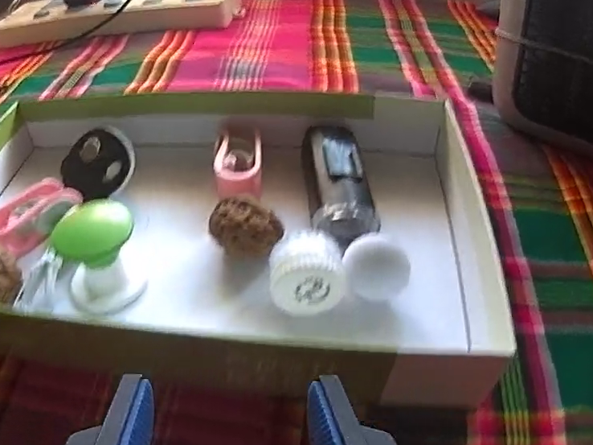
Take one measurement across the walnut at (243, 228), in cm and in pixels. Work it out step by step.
Real size ≈ 2.3 cm
Edge pixels: (227, 253), (260, 204)
Size in pixels = √((260 − 227)² + (253 − 204)²) = 59 px
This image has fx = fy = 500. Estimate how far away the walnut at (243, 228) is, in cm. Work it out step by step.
Distance from the camera = focal length × real size / size in pixels = 500 × 2.3 / 59 = 19.5 cm
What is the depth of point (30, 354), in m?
0.175
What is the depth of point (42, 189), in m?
0.231
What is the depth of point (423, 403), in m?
0.151
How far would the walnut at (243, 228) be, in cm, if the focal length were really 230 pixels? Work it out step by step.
Distance from the camera = focal length × real size / size in pixels = 230 × 2.3 / 59 = 9.0 cm
